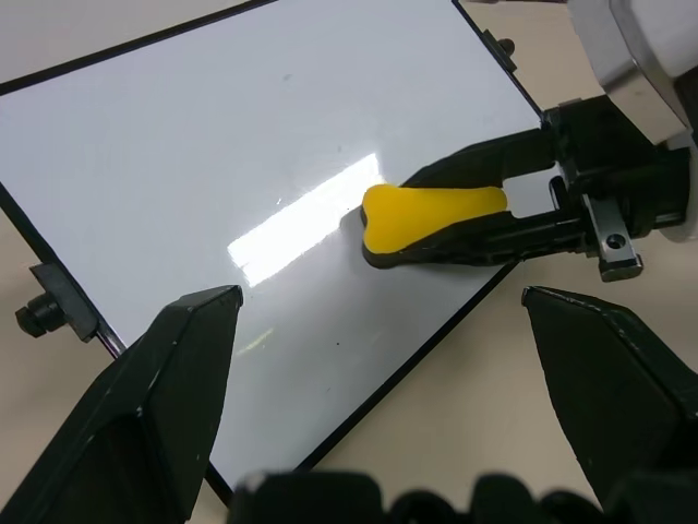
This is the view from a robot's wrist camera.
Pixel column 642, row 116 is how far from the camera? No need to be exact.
~12cm
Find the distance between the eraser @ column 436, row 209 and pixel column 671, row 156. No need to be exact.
~9cm
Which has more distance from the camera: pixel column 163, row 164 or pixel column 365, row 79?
pixel column 365, row 79
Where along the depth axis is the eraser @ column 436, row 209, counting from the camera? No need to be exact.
~19cm
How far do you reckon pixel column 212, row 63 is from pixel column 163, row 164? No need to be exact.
~6cm
